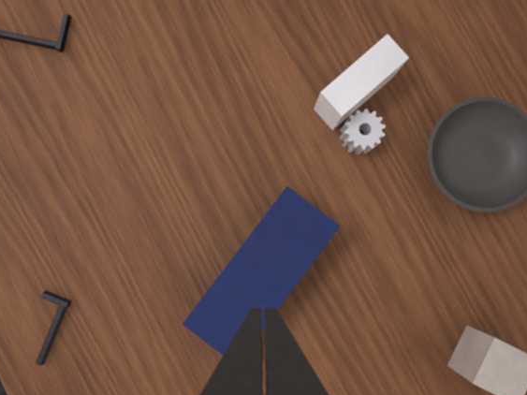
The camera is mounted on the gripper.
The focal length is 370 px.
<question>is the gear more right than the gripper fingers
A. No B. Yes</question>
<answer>B</answer>
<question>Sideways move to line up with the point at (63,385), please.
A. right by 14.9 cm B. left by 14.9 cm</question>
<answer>B</answer>
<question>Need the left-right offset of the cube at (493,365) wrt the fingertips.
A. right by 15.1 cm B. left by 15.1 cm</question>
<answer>A</answer>
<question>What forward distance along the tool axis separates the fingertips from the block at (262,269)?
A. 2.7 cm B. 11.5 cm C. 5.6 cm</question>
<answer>B</answer>
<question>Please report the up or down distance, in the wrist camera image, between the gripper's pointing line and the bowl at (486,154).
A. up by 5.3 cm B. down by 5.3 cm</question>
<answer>A</answer>
